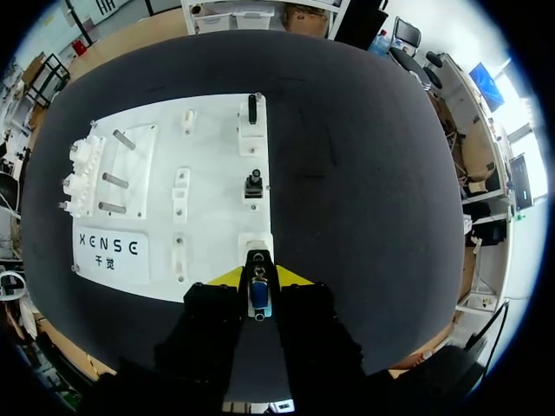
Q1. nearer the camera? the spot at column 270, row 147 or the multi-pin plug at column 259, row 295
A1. The multi-pin plug at column 259, row 295

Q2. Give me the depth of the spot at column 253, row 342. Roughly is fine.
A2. 169 millimeters

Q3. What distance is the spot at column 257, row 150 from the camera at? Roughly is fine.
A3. 195 millimeters

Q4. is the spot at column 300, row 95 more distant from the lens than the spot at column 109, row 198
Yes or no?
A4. Yes

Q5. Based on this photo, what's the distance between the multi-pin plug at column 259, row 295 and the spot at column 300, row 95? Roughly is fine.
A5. 251 millimeters

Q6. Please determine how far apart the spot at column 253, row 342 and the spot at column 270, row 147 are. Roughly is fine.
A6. 234 millimeters

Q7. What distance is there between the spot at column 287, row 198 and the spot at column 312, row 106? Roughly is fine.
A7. 140 millimeters

